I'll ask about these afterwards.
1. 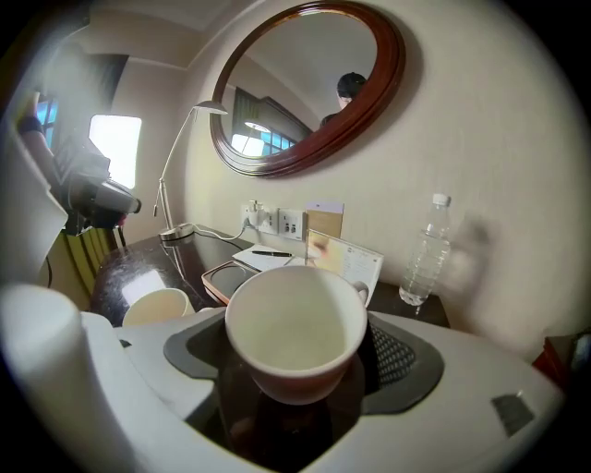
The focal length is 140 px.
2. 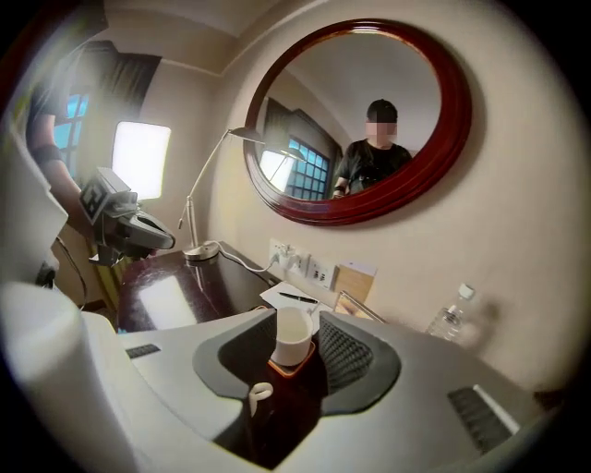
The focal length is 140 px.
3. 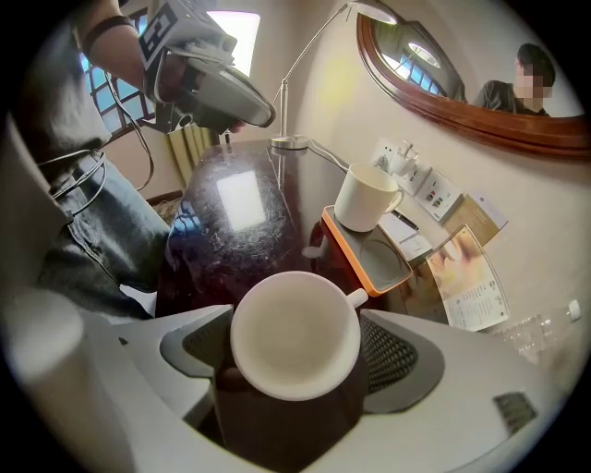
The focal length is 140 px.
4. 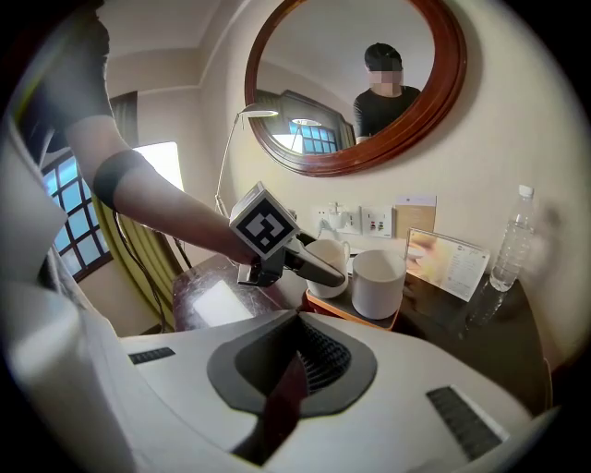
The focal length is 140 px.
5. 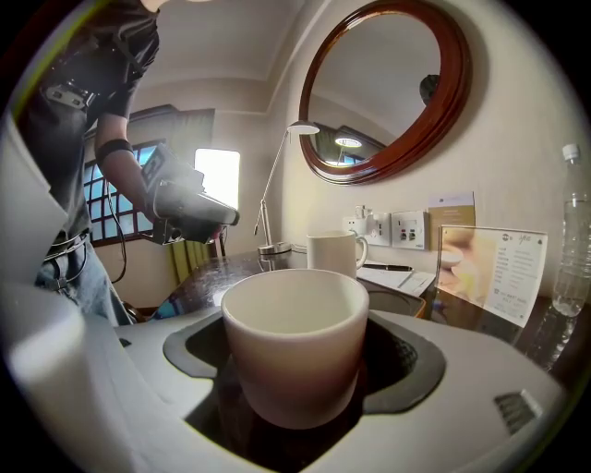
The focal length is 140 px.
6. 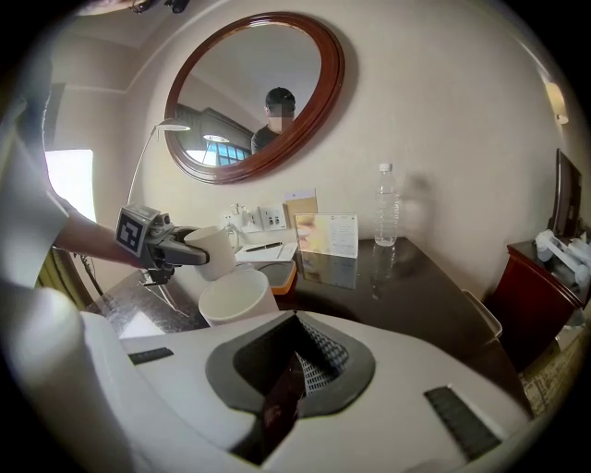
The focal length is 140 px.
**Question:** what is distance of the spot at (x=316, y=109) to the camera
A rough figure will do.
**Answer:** 0.30 metres.

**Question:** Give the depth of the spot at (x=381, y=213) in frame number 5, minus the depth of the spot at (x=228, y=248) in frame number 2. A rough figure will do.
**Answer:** -0.38 metres.

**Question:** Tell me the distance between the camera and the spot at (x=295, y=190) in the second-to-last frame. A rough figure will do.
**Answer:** 0.86 metres.

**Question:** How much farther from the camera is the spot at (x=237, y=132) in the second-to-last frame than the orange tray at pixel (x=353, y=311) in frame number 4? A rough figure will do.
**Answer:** 0.92 metres.

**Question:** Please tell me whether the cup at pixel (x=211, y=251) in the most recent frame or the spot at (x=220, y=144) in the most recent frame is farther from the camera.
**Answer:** The spot at (x=220, y=144) in the most recent frame.

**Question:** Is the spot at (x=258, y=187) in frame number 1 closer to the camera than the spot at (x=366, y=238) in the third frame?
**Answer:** No.

